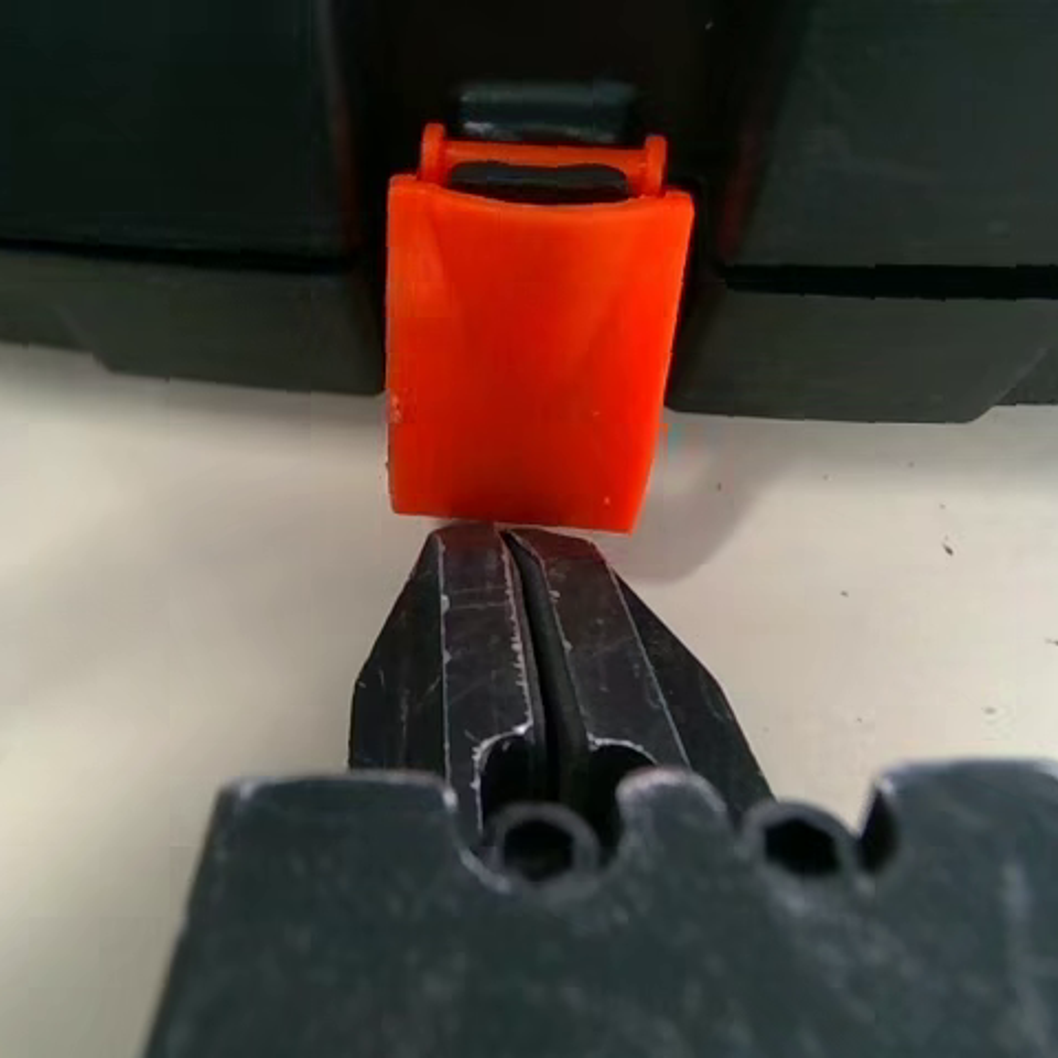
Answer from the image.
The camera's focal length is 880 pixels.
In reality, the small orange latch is 26 millimetres wide.
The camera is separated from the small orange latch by 79 millimetres.
